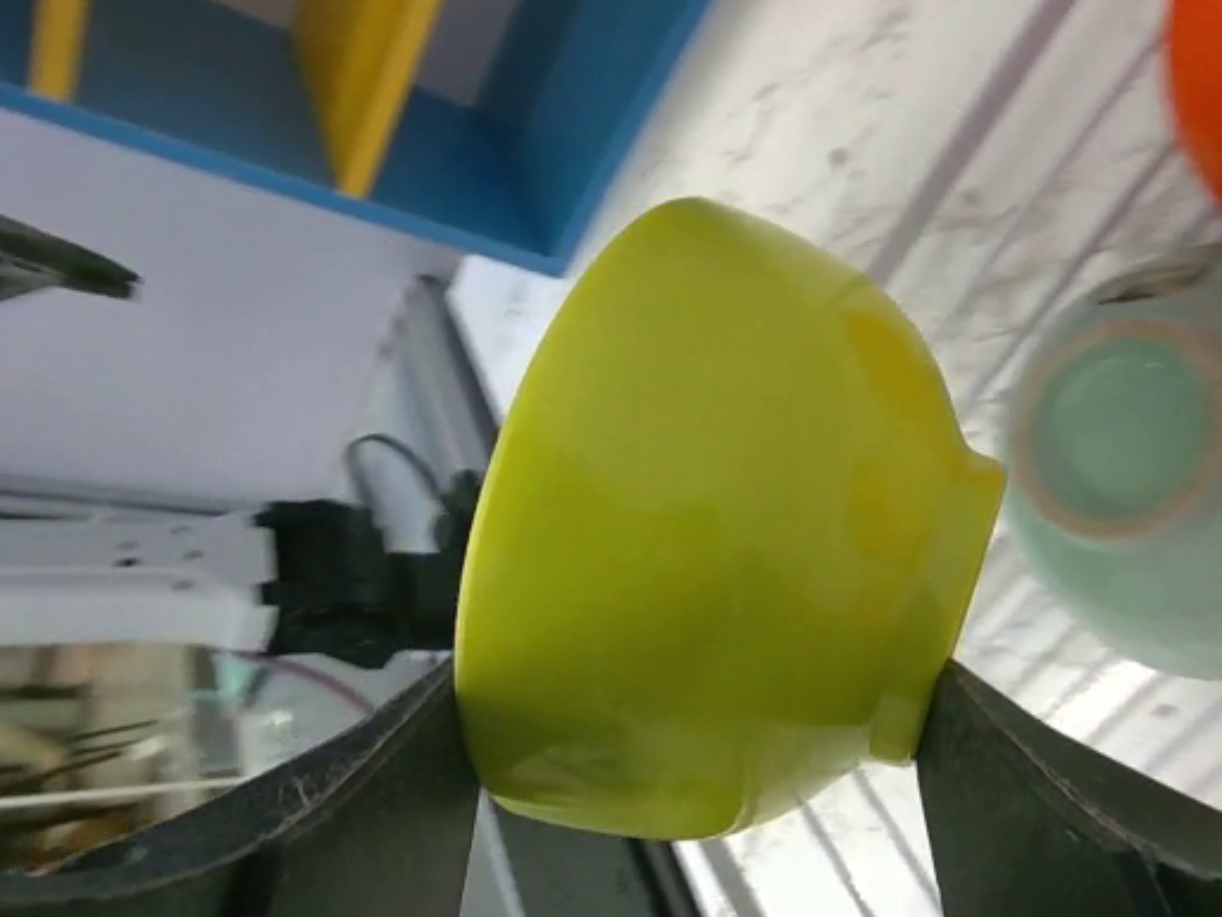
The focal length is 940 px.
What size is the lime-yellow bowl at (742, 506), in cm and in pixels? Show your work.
Actual size: about 9.3 cm
Edge pixels: (629, 834), (823, 254)
Apparent size = sqrt((823 - 629)^2 + (834 - 254)^2) = 612 px
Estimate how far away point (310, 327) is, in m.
0.767
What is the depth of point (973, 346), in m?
0.351
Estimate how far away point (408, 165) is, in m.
0.564
